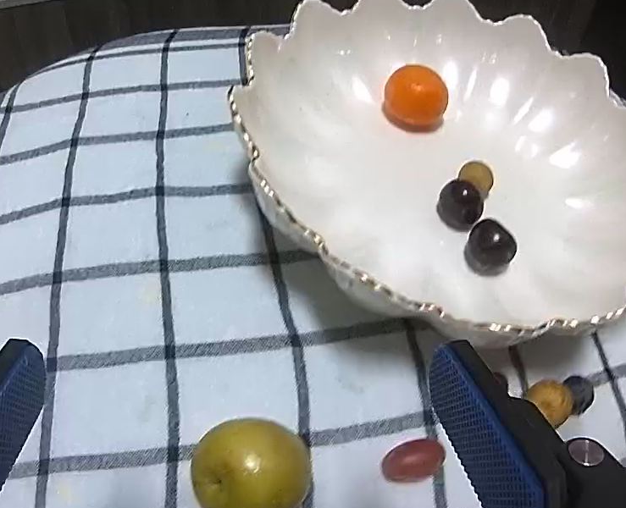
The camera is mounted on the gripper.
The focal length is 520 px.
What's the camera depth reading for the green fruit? 7.1 inches
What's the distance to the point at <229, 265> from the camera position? 11.1 inches
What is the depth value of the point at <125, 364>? 9.5 inches
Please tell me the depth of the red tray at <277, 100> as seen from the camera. not in view
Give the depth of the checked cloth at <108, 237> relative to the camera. 11.1 inches
